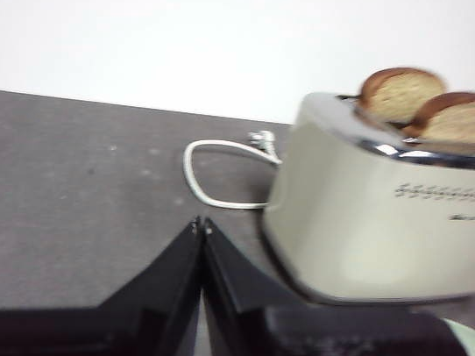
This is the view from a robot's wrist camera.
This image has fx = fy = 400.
Seen from the wrist camera, is moving the toaster toward the bread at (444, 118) a move to the right or to the left?
A. left B. right

B. right

After a forward step of 400 mm, would the gripper's fingertips sit short of the bread?
A. Yes B. No

B. No

